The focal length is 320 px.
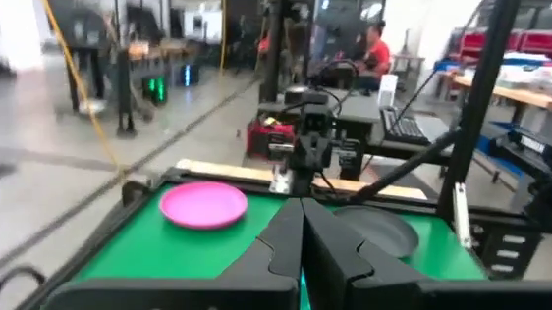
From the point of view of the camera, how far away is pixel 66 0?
3518mm

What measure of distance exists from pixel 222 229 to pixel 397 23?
15.057 ft

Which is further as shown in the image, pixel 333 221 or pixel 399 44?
pixel 399 44

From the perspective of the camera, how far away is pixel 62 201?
2.31 m

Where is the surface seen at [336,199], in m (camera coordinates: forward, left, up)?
(0.801, -0.151, -0.113)

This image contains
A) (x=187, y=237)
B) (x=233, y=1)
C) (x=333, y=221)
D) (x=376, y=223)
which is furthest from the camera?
(x=233, y=1)

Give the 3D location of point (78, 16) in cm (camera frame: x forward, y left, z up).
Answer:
(359.3, 225.4, 158.2)

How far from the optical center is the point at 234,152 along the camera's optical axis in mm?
3253

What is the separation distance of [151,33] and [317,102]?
15.654ft

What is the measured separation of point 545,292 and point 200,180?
864 millimetres

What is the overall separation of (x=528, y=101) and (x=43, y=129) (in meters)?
4.62

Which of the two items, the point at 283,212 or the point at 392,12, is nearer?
the point at 283,212

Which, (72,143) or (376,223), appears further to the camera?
(72,143)

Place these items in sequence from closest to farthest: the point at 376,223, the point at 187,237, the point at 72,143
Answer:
1. the point at 187,237
2. the point at 376,223
3. the point at 72,143

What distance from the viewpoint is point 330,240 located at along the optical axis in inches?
2.94

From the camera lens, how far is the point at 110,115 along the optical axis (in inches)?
158.80

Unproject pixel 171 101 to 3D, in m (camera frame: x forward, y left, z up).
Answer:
(4.800, 1.583, 0.807)

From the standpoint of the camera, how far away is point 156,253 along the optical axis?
585 mm

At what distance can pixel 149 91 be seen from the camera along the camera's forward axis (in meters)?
4.55

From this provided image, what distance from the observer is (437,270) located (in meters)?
0.59

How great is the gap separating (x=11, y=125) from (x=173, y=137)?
2.01 metres

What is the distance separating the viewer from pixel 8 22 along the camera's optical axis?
4.54m

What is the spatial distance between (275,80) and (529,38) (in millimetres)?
3922
